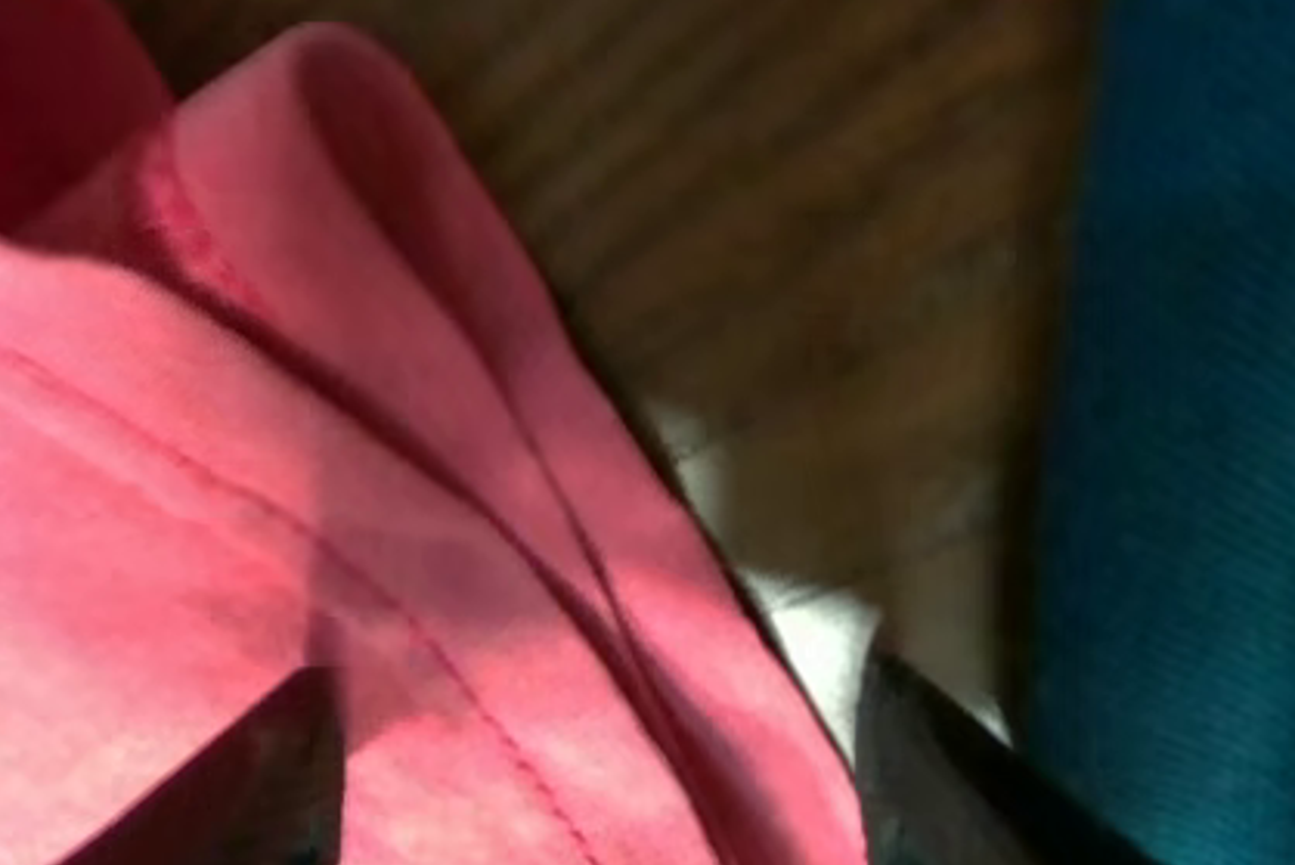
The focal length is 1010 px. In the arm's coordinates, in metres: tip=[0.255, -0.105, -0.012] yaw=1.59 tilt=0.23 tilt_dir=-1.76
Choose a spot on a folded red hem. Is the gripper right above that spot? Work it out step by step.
Folded red hem: at (391, 444)
Spot straight below the gripper: (596, 744)
Error right in the picture ≈ -0.017 m
Error up in the picture ≈ 0.030 m
Picture right, in the arm's axes = (cos(yaw), sin(yaw)) = (cos(1.59), sin(1.59)) = (-0.019, 1.000)
Picture up, in the arm's axes = (-sin(yaw), cos(yaw)) = (-1.000, -0.019)
Move = error right * picture right + error up * picture up = -0.017 * (-0.019, 1.000) + 0.030 * (-1.000, -0.019) = (-0.030, -0.018) m
New position = tip + move = (0.255, -0.105) + (-0.030, -0.018) = (0.225, -0.123) m
Distance to move = sqrt((-0.030)^2 + (-0.018)^2) = 0.035 m
Lined up (within 0.02 m)? 0.035 >= 0.02, so no
